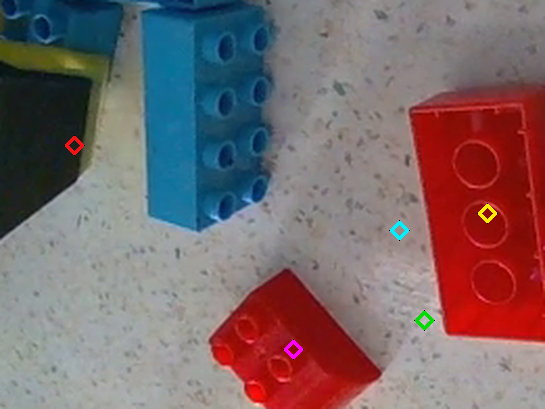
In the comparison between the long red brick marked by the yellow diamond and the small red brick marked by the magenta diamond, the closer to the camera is the long red brick.
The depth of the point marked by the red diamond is twenty-six centimetres.
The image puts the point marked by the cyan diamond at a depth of twenty-five centimetres.
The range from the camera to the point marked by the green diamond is twenty-five centimetres.
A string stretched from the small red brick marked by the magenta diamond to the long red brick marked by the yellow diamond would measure nine centimetres.
